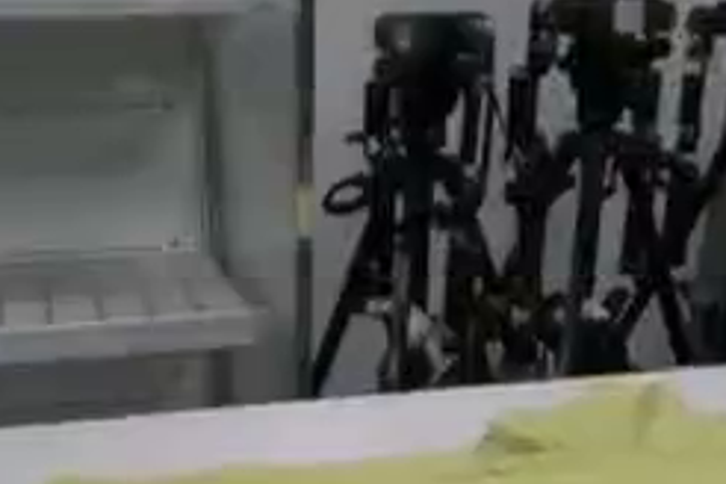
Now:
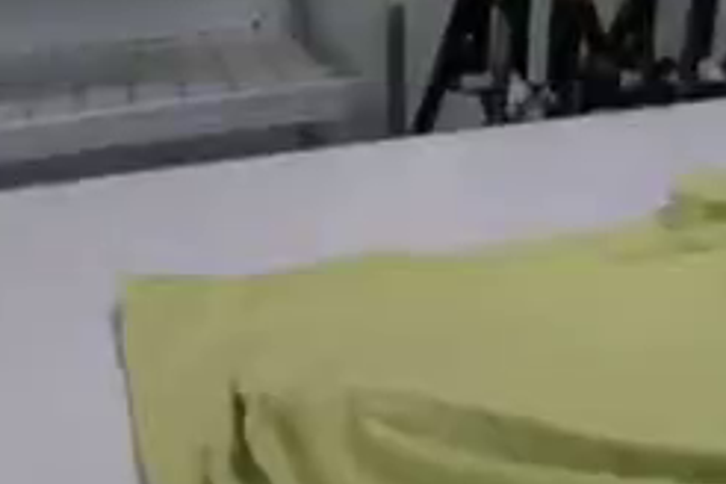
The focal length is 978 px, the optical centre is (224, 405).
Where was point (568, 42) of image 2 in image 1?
[461, 285]
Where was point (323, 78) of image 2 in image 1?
[234, 306]
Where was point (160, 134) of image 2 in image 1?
[77, 350]
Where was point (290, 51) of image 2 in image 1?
[206, 274]
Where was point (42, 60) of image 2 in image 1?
out of view
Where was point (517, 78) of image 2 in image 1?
[418, 310]
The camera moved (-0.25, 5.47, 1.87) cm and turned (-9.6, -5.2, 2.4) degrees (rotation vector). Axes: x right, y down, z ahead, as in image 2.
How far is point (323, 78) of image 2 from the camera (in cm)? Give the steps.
In image 1: (234, 306)
Lens distortion: small
Corrected for the turn = (234, 306) rotated by (9.6, 5.2, -2.4) degrees = (317, 133)
Shift in y = 133 - 78 = 55 px
Pixels from centre = 133 - 405 = -272 px
Depth = (focal length * move down - pixels from centre * move ahead) / shift = (978 * 5.47 - (-272) * 1.87) / 55 = (5349.66 - (-508.64)) / 55 = 5858.3 / 55 = 106.5 cm
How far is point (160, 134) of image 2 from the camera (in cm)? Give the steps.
In image 1: (77, 350)
Lens distortion: small
Corrected for the turn = (77, 350) rotated by (9.6, 5.2, -2.4) degrees = (159, 188)
Shift in y = 188 - 134 = 54 px
Pixels from centre = 188 - 405 = -217 px
Depth = (focal length * move down - pixels from centre * move ahead) / shift = (978 * 5.47 - (-217) * 1.87) / 54 = (5349.66 - (-405.79)) / 54 = 5755.45 / 54 = 106.6 cm
